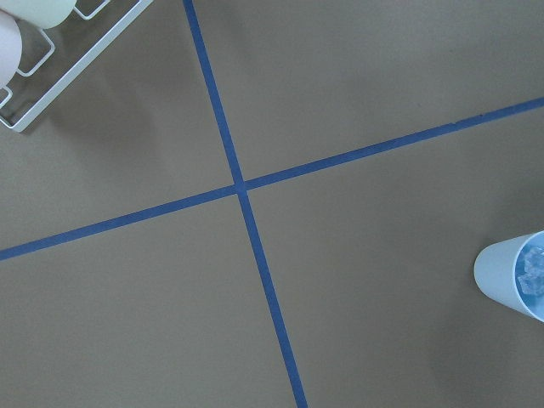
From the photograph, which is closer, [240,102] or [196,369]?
[196,369]

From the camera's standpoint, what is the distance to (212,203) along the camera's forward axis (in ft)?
1.333

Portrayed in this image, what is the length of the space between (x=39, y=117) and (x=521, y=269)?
509 millimetres

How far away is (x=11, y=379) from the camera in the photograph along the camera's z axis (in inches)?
15.18

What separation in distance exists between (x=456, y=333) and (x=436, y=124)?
21.5 centimetres

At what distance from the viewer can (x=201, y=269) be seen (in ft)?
1.308

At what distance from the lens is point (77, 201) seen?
0.406 meters

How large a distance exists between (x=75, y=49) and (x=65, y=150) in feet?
0.362

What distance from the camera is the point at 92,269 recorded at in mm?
398

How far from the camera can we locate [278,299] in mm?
396

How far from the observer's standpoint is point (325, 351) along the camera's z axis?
39.0 centimetres

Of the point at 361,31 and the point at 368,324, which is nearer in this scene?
the point at 368,324

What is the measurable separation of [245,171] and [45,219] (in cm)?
21.0

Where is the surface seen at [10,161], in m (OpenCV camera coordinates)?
(-0.273, -0.046, 0.410)

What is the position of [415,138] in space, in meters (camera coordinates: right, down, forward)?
(0.150, -0.072, 0.415)

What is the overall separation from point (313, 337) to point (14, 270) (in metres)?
0.308

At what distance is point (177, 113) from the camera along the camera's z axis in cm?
41.7

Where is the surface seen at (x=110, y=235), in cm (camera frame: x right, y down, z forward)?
(-16.5, 3.0, 40.2)

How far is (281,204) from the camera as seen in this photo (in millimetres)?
406

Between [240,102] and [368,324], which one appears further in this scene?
[240,102]

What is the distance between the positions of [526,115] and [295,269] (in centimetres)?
29.5
